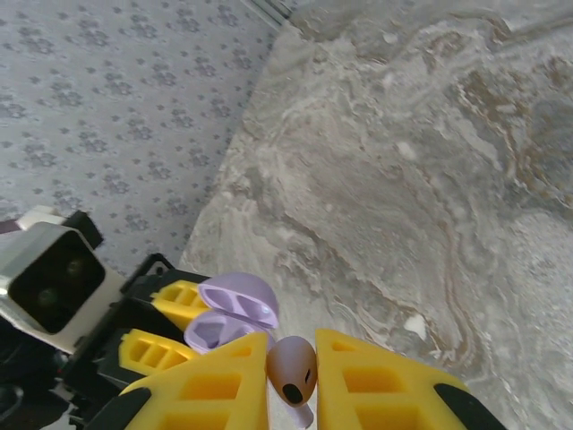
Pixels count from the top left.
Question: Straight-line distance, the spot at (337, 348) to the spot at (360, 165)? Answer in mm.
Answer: 356 millimetres.

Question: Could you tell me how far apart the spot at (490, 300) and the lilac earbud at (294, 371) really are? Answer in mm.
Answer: 239 millimetres.

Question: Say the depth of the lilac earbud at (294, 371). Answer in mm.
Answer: 81 millimetres.

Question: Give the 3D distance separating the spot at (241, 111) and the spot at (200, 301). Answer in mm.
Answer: 656 millimetres.

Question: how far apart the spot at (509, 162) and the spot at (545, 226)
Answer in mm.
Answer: 62 millimetres.

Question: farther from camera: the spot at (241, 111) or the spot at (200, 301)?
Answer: The spot at (241, 111).

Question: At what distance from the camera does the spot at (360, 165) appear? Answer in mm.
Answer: 417 millimetres.

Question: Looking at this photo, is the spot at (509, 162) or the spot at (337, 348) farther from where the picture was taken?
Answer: The spot at (509, 162).

